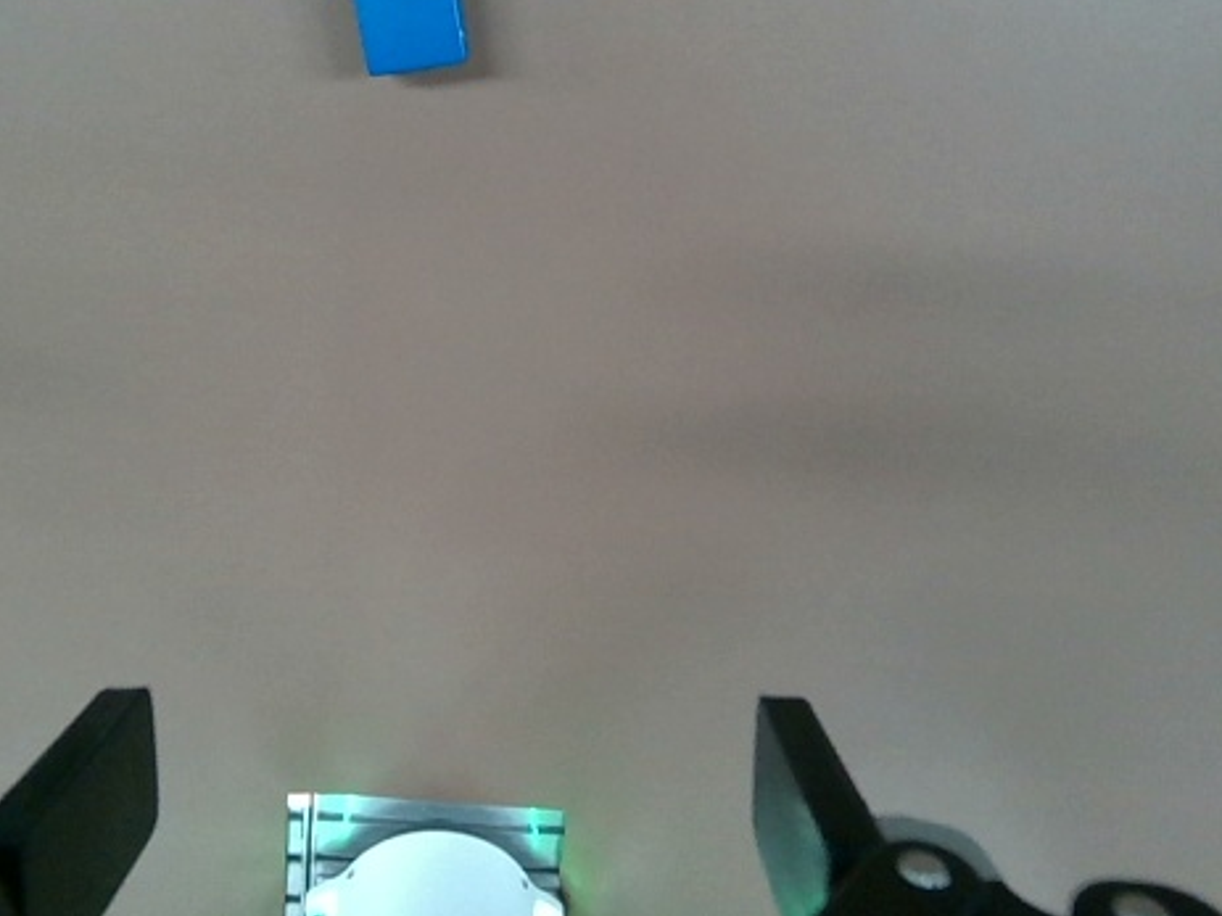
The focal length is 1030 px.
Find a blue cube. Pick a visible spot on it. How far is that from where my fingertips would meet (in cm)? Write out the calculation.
Where the fingertips would meet: pixel (467, 719), depth ≈ 16.4 cm
Blue cube: pixel (410, 19), depth ≈ 49.8 cm
Forward = object depth − fingertip depth = 49.8 − 16.4 = 33.4 cm
Right of the fingertips ≈ -5.0 cm
Down from the fingertips ≈ -22.0 cm
Total distance = √(forward² + right² + down²) = √(33.4² + (-5.0)² + (-22.0)²) = 40.3 cm
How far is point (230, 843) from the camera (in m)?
0.723
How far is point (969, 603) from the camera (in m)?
0.678
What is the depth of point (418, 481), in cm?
63.3
